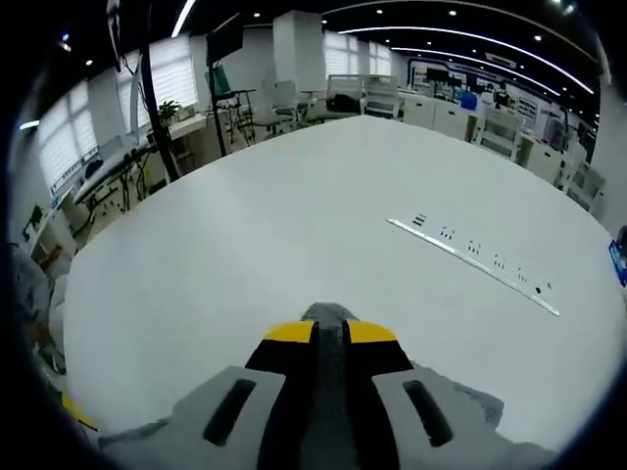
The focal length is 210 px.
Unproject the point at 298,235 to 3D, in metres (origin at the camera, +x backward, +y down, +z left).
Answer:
(-0.248, 0.008, 0.031)

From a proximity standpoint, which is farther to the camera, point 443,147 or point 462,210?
point 443,147

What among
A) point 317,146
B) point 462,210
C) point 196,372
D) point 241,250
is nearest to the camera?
point 196,372

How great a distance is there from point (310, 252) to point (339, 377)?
0.14 m

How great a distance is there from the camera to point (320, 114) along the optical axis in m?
2.15

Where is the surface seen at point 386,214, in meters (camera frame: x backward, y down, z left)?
(-0.271, -0.019, -0.084)

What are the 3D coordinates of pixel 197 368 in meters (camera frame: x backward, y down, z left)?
(-0.125, 0.122, 0.110)

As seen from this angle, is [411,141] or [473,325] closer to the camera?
[473,325]

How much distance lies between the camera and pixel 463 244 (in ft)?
0.72

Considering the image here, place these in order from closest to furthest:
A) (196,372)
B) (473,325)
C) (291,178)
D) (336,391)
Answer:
(336,391)
(196,372)
(473,325)
(291,178)

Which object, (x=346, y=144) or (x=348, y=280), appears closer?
(x=348, y=280)

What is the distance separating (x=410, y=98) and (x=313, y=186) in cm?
245.1

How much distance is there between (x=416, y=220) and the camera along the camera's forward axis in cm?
26.0

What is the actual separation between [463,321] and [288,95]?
11.148 ft

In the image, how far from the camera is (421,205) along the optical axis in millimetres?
286

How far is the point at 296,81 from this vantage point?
3.19 m

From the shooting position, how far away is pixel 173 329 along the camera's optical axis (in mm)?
151

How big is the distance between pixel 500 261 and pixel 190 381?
0.36m

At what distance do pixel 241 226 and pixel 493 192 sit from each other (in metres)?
0.47

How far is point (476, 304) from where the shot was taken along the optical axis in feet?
0.52

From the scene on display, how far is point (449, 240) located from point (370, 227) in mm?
104

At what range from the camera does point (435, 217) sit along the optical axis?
263mm

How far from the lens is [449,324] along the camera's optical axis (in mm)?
149
